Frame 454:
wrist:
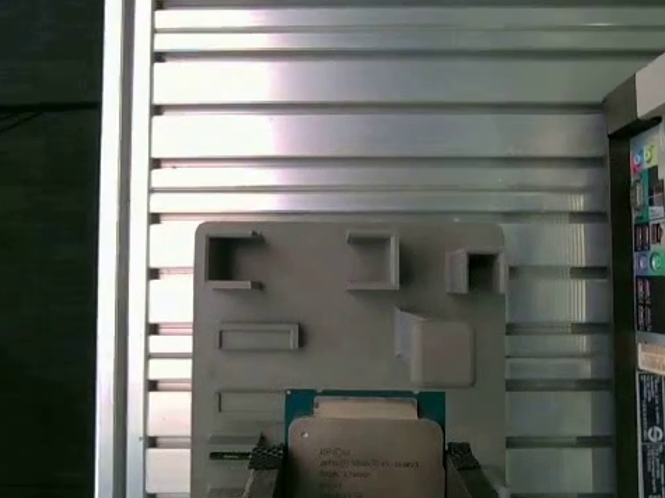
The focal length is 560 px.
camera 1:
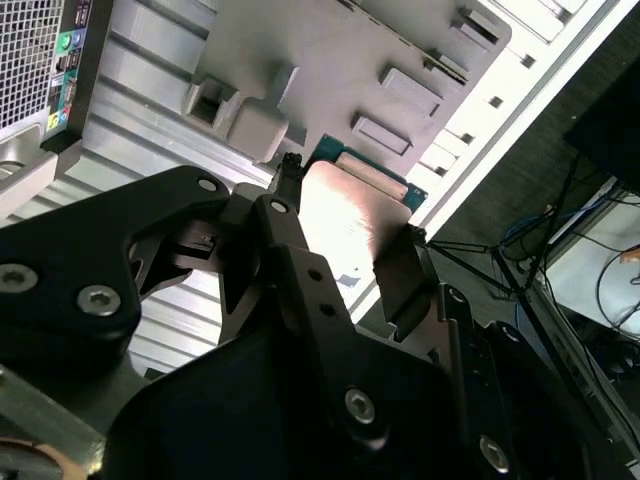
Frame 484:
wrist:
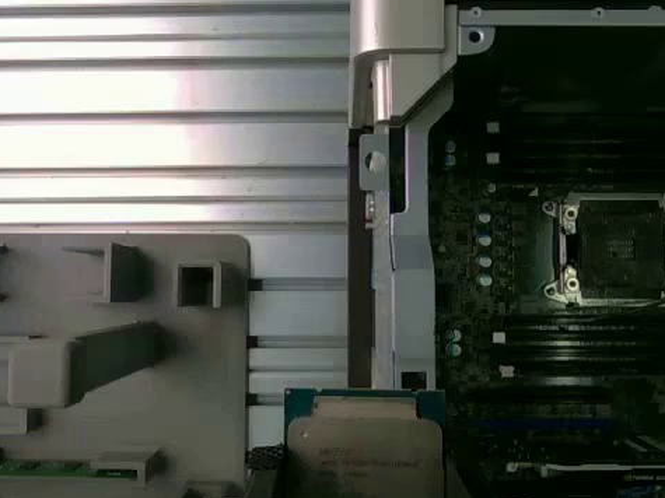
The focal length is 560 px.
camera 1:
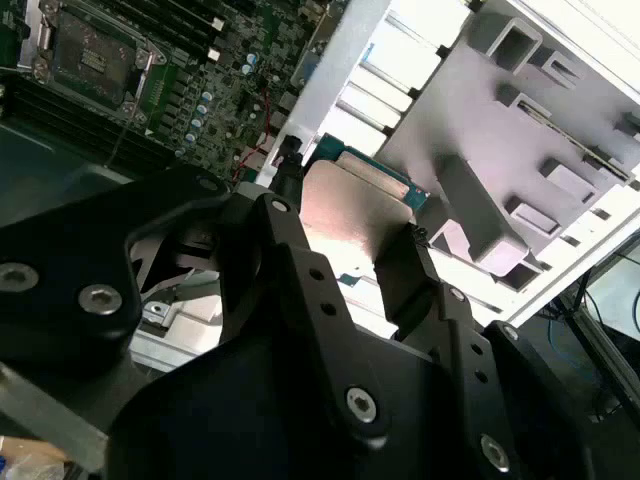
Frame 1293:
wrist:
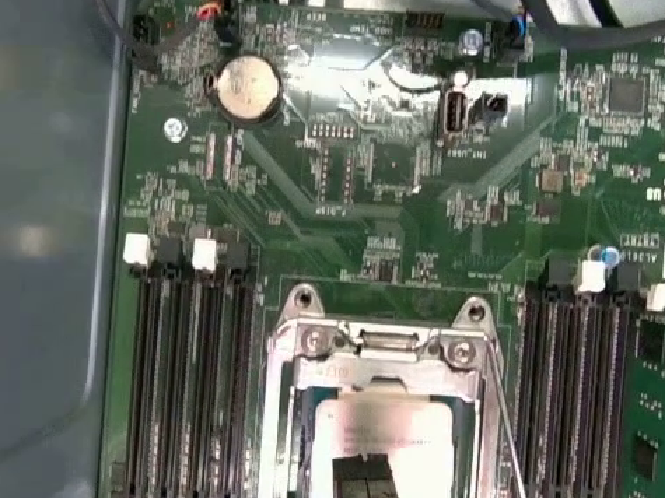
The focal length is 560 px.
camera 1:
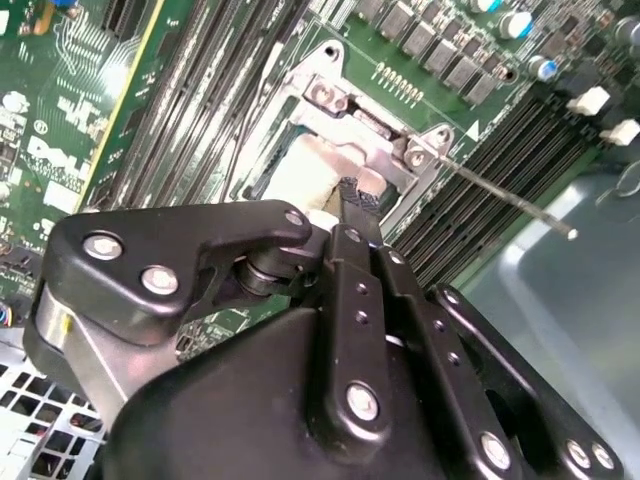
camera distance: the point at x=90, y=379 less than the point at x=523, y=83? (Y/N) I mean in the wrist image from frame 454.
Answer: N
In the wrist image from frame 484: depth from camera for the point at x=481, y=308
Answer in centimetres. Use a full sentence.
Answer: The distance from the camera to the point at x=481, y=308 comes out to 36.9 centimeters.
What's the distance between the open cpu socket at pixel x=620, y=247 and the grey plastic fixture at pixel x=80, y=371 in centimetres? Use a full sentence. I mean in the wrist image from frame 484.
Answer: The segment joining the open cpu socket at pixel x=620, y=247 and the grey plastic fixture at pixel x=80, y=371 has a length of 33.7 centimeters.
